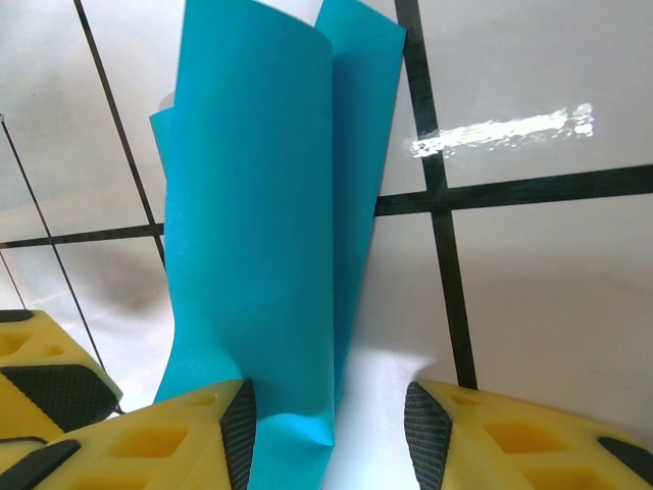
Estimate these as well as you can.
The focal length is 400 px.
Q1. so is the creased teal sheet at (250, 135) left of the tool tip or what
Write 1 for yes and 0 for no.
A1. 1

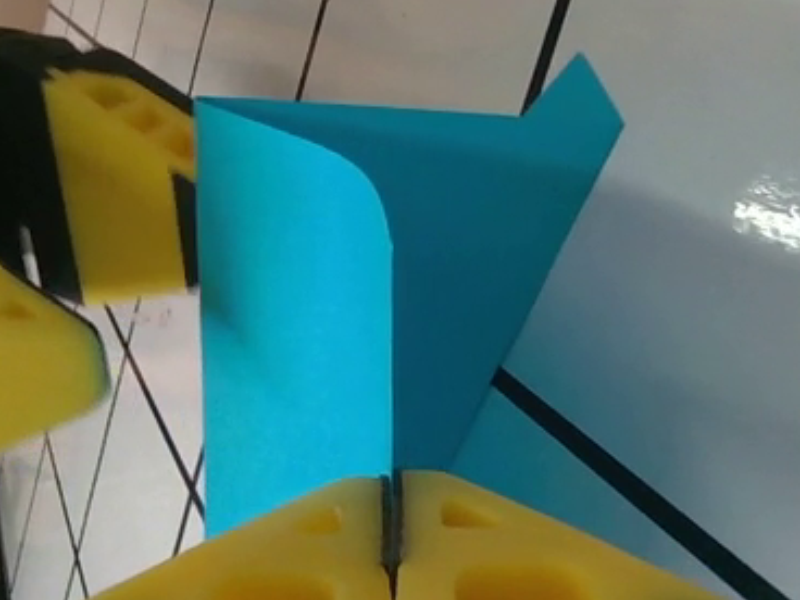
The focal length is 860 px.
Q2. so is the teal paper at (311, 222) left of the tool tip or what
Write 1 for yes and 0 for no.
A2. 1

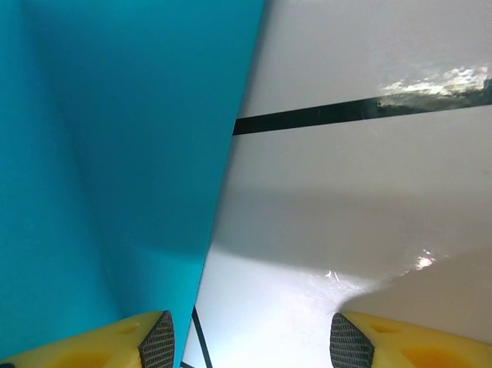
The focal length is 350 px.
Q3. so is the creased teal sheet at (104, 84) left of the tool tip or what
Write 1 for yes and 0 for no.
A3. 1

